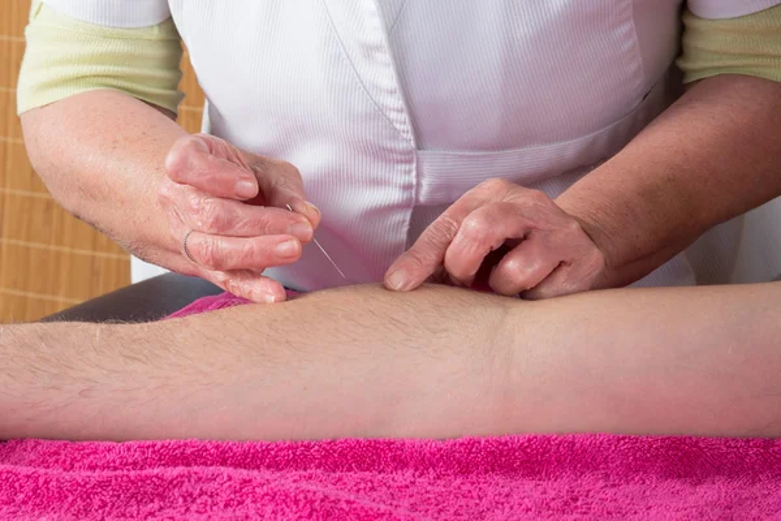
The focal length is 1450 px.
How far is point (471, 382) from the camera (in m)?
0.575
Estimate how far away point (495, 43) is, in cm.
69.2
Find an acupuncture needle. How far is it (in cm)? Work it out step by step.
Pixel: (324, 252)
Endpoints: (287, 205), (346, 279)
Size in the image = √((346 − 287)² + (279 − 205)²) = 95 px
True size ≈ 5.0 cm
Depth = focal length × true size ÷ size in the image = 1450 × 5.0 ÷ 95 = 76.3 cm
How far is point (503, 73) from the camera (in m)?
0.699
